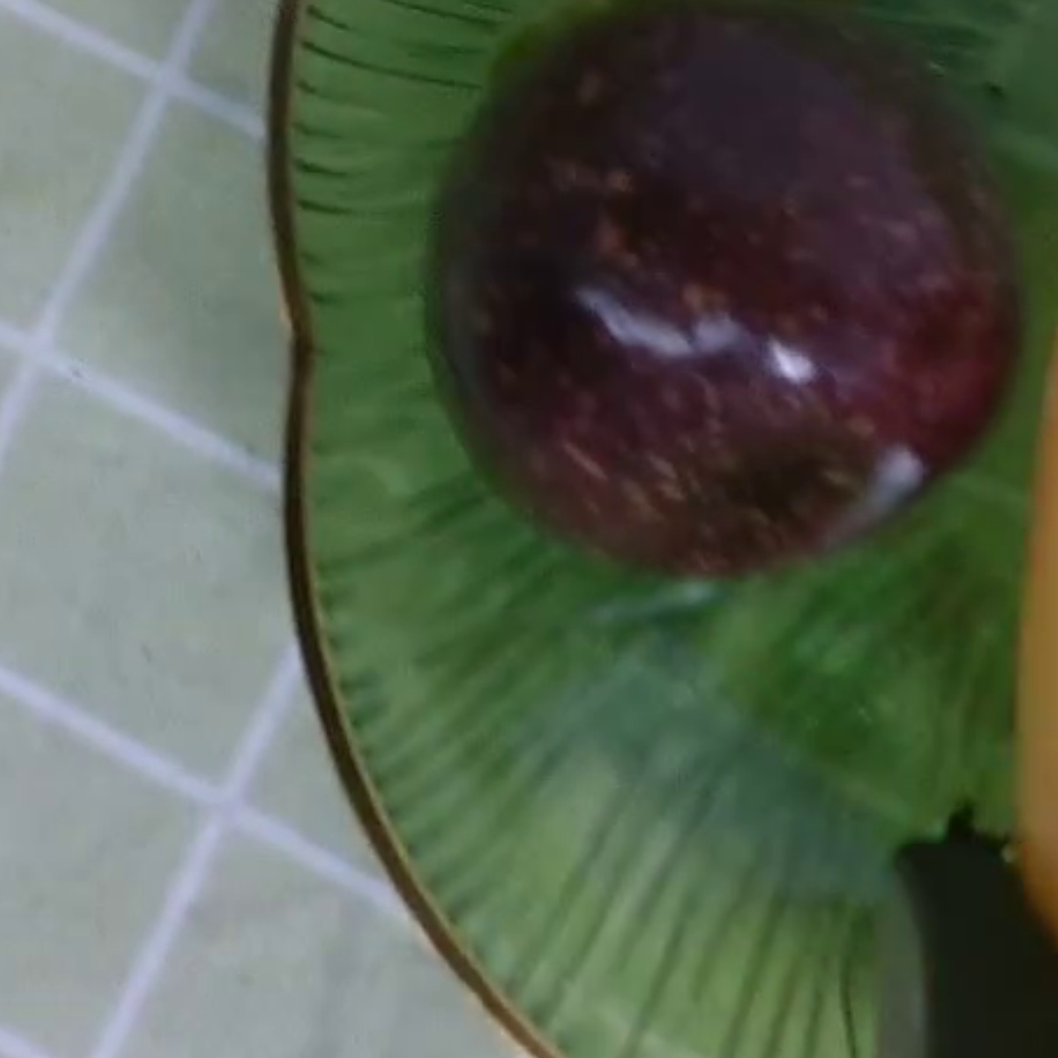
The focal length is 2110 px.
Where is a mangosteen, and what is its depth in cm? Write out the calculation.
Pixel: (721, 292)
Opposite edges: (431, 307), (1013, 245)
Size in pixels = sqrt((1013 - 431)**2 + (307 - 245)**2) = 585 px
True size ~ 5.9 cm
Depth = focal length * true size / size in pixels = 2110 * 5.9 / 585 = 21.3 cm
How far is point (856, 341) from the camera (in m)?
0.204
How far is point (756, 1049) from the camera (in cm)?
23.8
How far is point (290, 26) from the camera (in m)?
0.242
